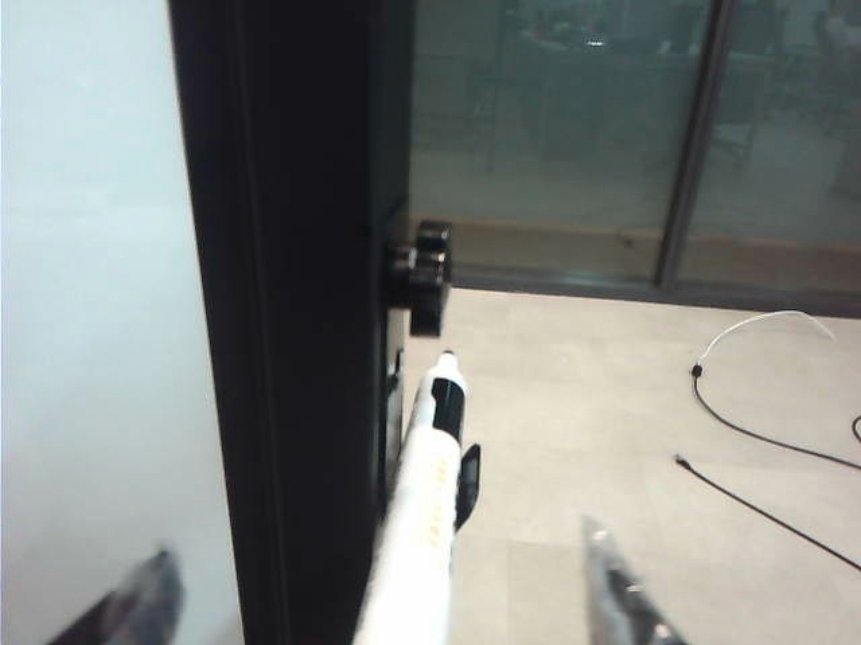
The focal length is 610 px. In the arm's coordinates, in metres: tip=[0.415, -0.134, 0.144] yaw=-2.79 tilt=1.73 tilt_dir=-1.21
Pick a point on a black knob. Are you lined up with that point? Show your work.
Black knob: pixel (428, 276)
Going straight down, the gripper lands at: (379, 609)
Gap right in the image ~ 0.004 m
Gap up in the image ~ 0.032 m
Image right, in the arm's axes = (cos(yaw), sin(yaw)) = (cos(-2.79), sin(-2.79)) = (-0.939, -0.344)
Image up, in the arm's axes = (-sin(yaw), cos(yaw)) = (0.344, -0.939)
Move = gap right * image right + gap up * image up = 0.004 * (-0.939, -0.344) + 0.032 * (0.344, -0.939) = (0.007, -0.031) m
New position = tip + move = (0.415, -0.134) + (0.007, -0.031) = (0.422, -0.165) m
Distance to move = sqrt(0.007**2 + (-0.031)**2) = 0.032 m
Lined up (within 0.02 m)? 0.032 >= 0.02, so no
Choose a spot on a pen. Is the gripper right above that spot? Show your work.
Pen: pixel (428, 499)
Going straight down, the gripper lands at: (379, 609)
Gap right in the image ~ 0.007 m
Gap up in the image ~ 0.028 m
Image right, in the arm's axes = (cos(yaw), sin(yaw)) = (cos(-2.79), sin(-2.79)) = (-0.939, -0.344)
Image up, in the arm's axes = (-sin(yaw), cos(yaw)) = (0.344, -0.939)
Move = gap right * image right + gap up * image up = 0.007 * (-0.939, -0.344) + 0.028 * (0.344, -0.939) = (0.003, -0.029) m
New position = tip + move = (0.415, -0.134) + (0.003, -0.029) = (0.418, -0.163) m
Distance to move = sqrt(0.003**2 + (-0.029)**2) = 0.029 m
Lined up (within 0.02 m)? 0.029 >= 0.02, so no
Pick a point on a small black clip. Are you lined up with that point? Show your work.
Small black clip: pixel (467, 485)
Going straight down, the gripper lands at: (379, 609)
Gap right in the image ~ 0.016 m
Gap up in the image ~ 0.038 m
Image right, in the arm's axes = (cos(yaw), sin(yaw)) = (cos(-2.79), sin(-2.79)) = (-0.939, -0.344)
Image up, in the arm's axes = (-sin(yaw), cos(yaw)) = (0.344, -0.939)
Move = gap right * image right + gap up * image up = 0.016 * (-0.939, -0.344) + 0.038 * (0.344, -0.939) = (-0.002, -0.041) m
New position = tip + move = (0.415, -0.134) + (-0.002, -0.041) = (0.413, -0.175) m
Distance to move = sqrt((-0.002)**2 + (-0.041)**2) = 0.041 m
Lined up (within 0.02 m)? 0.041 >= 0.02, so no
